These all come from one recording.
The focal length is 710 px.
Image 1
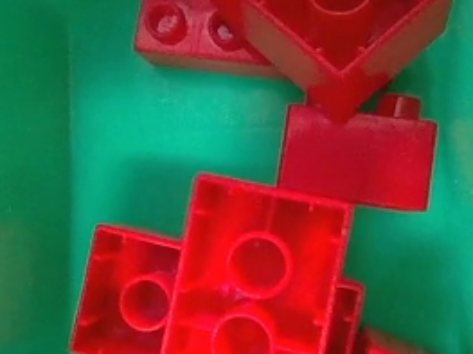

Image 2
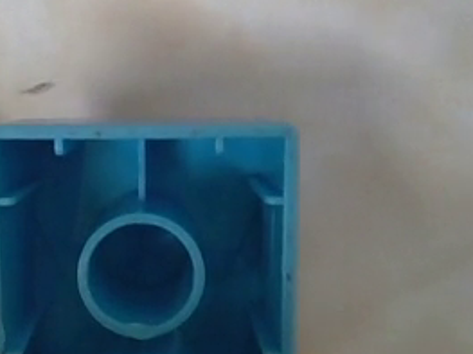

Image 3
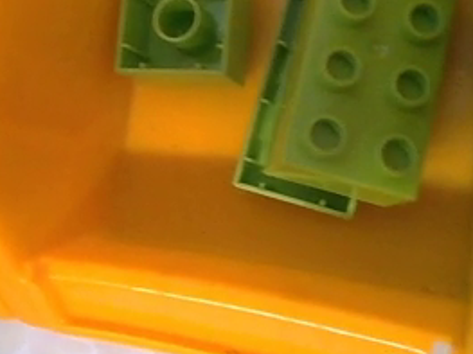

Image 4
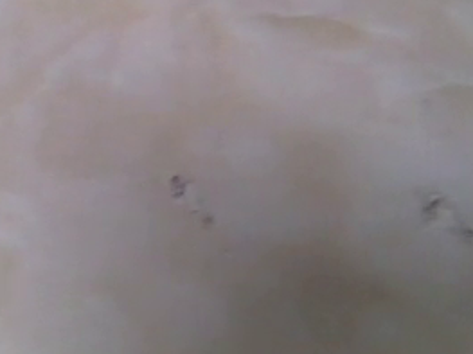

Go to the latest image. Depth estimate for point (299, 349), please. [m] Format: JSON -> {"answer_m": 0.148}
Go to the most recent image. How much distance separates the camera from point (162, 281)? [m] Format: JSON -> {"answer_m": 0.153}
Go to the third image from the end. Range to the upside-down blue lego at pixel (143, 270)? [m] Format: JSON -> {"answer_m": 0.087}
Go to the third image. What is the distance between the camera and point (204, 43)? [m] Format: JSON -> {"answer_m": 0.191}
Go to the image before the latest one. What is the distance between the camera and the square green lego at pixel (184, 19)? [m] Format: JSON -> {"answer_m": 0.194}
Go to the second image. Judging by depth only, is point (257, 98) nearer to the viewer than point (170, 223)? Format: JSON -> {"answer": false}
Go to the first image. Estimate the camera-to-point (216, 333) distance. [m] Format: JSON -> {"answer_m": 0.146}
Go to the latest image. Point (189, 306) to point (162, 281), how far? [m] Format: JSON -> {"answer_m": 0.008}
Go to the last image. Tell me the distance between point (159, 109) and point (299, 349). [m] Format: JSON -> {"answer_m": 0.060}
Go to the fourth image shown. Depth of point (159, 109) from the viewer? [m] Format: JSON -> {"answer_m": 0.160}
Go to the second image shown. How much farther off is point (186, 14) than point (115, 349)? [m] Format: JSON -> {"answer_m": 0.020}
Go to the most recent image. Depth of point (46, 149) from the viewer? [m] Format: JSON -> {"answer_m": 0.161}
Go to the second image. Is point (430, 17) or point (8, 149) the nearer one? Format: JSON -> {"answer": "point (8, 149)"}
